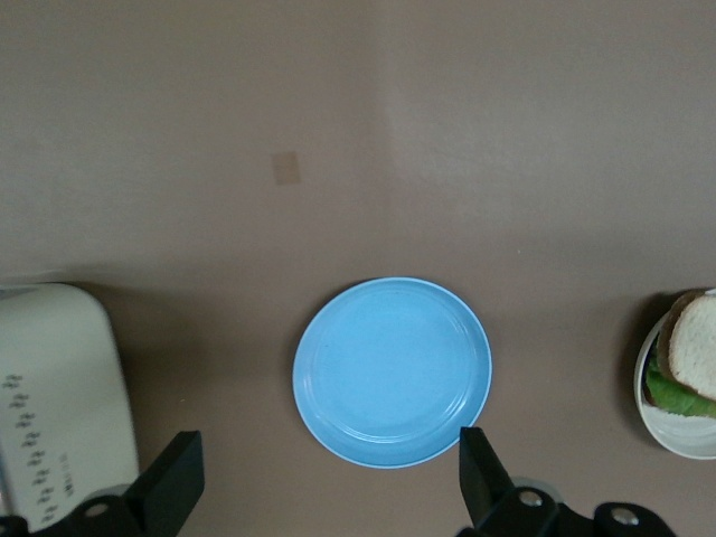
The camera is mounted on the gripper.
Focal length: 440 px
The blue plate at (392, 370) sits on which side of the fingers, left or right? Right
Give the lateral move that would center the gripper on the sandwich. Right 35.2 centimeters
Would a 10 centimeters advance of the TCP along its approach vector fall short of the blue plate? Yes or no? Yes
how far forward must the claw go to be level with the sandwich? 27.2 centimeters
